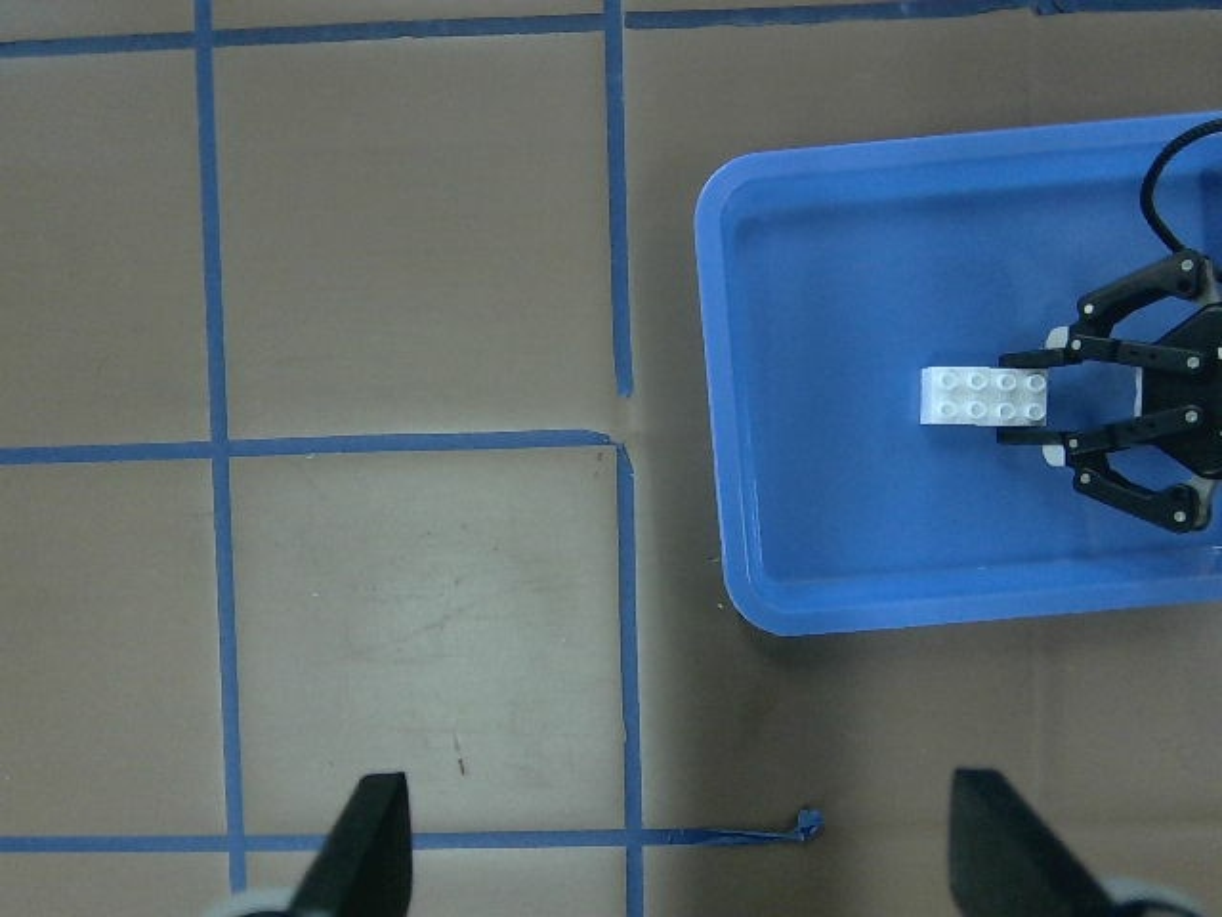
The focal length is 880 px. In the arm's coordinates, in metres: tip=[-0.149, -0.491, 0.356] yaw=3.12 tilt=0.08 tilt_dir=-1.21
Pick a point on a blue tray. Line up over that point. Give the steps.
Blue tray: pixel (863, 266)
Where the gripper would land: (655, 538)
Offset right in the picture ≈ 0.121 m
Offset up in the picture ≈ 0.158 m
Picture right, in the arm's axes = (cos(yaw), sin(yaw)) = (cos(3.12), sin(3.12)) = (-1.000, 0.022)
Picture up, in the arm's axes = (-sin(yaw), cos(yaw)) = (-0.022, -1.000)
Move = offset right × picture right + offset up × picture up = 0.121 × (-1.000, 0.022) + 0.158 × (-0.022, -1.000) = (-0.124, -0.155) m
Goal = tip + move = (-0.149, -0.491) + (-0.124, -0.155) = (-0.273, -0.646) m
Distance to move = √((-0.124)² + (-0.155)²) = 0.198 m
Already lined up (within 0.02 m)? 0.198 ≥ 0.02, so no
